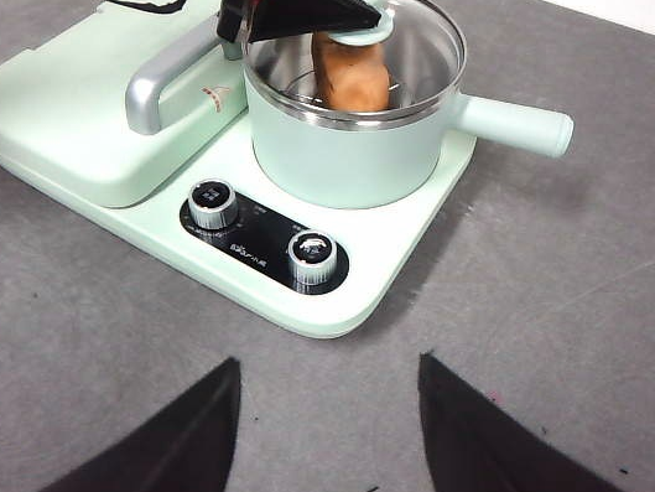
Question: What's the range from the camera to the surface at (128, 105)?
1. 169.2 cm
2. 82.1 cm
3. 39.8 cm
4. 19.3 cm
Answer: 3

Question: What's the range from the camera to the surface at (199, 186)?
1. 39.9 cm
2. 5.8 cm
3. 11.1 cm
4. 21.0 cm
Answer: 1

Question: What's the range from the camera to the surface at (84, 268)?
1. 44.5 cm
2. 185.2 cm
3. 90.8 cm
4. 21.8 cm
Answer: 1

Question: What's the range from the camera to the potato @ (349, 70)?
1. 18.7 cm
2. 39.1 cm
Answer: 2

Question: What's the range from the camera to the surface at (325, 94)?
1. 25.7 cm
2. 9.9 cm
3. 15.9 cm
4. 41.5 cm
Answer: 4

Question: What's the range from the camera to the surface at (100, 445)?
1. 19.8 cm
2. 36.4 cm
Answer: 2

